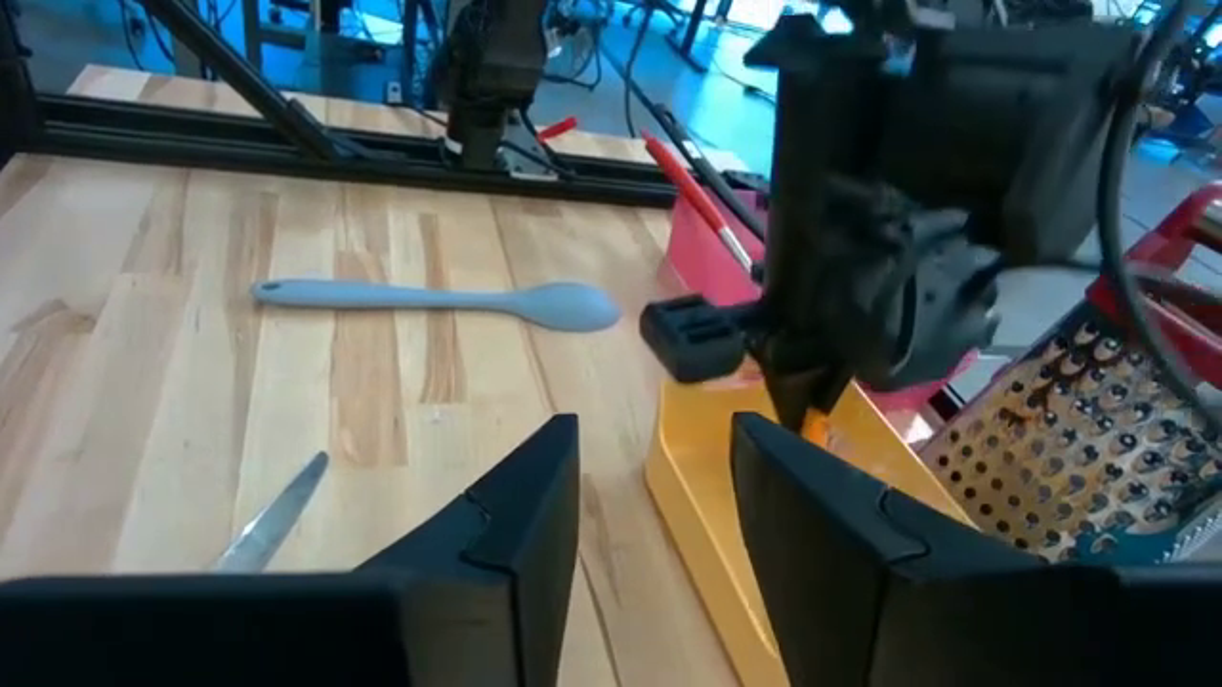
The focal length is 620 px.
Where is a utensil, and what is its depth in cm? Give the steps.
Pixel: (566, 306)
Edges: (260, 302), (617, 307)
Size in pixels = sqrt((617 - 260)^2 + (307 - 302)^2) = 357 px
Physical size ≈ 26.8 cm
Distance from the camera = focal length * physical size / size in pixels = 620 * 26.8 / 357 = 46.5 cm
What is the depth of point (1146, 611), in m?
0.036
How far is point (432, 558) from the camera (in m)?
0.060
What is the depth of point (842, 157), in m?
0.259
